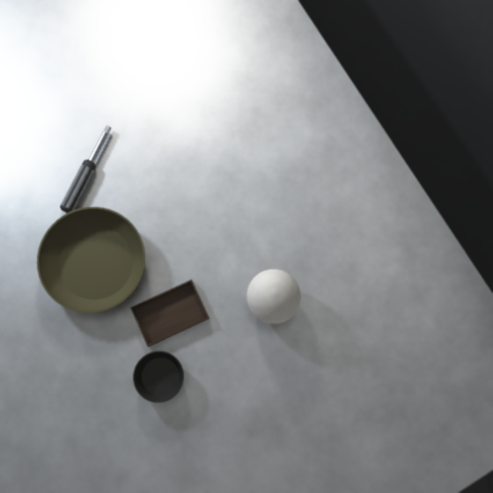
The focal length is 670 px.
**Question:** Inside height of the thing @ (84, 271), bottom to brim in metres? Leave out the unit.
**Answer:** 0.028

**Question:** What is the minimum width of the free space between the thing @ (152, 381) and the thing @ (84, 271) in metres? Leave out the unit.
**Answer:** 0.070

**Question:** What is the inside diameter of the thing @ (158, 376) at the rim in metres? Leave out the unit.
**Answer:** 0.059

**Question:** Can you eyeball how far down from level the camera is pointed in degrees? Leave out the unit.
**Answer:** 79

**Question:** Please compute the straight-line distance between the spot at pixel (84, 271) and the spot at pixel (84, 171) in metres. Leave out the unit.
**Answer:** 0.130

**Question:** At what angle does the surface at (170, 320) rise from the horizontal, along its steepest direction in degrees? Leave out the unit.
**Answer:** 0

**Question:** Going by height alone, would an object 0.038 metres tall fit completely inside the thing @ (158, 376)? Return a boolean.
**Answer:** false

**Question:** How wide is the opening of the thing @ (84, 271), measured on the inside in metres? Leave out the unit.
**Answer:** 0.130

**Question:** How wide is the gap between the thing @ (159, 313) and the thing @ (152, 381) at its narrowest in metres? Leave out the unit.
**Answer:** 0.011

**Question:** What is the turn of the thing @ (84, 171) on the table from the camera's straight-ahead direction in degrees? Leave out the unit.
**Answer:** 21

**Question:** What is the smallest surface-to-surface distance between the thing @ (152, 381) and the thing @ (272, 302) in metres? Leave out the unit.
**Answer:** 0.106

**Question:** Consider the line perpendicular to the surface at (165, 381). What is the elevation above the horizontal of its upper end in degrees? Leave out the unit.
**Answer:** 90

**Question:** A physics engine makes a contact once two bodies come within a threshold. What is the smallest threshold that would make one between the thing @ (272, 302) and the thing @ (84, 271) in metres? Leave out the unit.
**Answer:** 0.131

